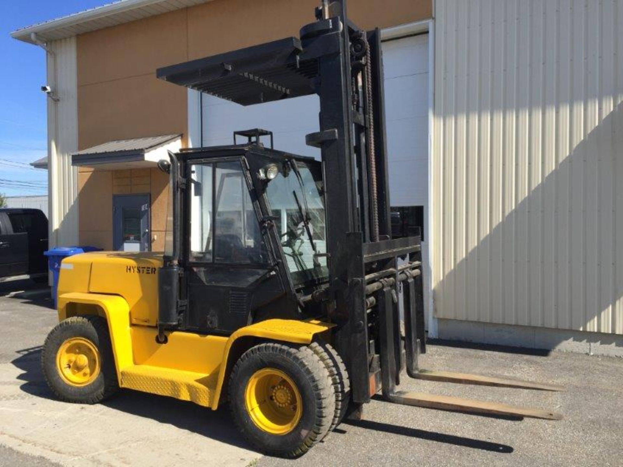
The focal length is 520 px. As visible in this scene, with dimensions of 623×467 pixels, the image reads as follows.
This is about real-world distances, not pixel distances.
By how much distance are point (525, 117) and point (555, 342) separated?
3.21m

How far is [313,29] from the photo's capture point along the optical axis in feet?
13.7

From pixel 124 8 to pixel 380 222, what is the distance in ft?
27.9

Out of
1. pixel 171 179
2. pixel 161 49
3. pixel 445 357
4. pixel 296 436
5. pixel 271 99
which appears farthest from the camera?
pixel 161 49

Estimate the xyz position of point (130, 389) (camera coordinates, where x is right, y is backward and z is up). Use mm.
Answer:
(-1939, -5625, -1681)

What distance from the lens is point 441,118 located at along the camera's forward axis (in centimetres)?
802

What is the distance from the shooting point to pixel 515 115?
7.54 meters

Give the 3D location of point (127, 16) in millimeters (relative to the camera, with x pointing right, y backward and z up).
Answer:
(-3917, -11125, 4613)

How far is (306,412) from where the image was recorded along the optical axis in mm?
3852

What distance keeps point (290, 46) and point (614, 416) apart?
4486mm

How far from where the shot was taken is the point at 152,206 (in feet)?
36.2

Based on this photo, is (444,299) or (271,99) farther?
(444,299)

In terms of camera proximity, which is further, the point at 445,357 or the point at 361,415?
the point at 445,357

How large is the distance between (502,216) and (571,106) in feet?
5.73

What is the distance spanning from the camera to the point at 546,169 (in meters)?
7.33

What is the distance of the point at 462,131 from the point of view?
789 cm

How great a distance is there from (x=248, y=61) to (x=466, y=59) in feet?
15.3

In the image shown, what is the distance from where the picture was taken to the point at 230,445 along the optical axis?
4.24 metres

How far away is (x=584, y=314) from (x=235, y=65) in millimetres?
5712

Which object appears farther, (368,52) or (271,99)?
(271,99)

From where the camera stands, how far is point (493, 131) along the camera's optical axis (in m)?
7.69

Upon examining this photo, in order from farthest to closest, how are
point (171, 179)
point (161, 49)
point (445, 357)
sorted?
1. point (161, 49)
2. point (445, 357)
3. point (171, 179)

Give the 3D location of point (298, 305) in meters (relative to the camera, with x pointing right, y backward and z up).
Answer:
(-0.10, -4.24, -0.58)
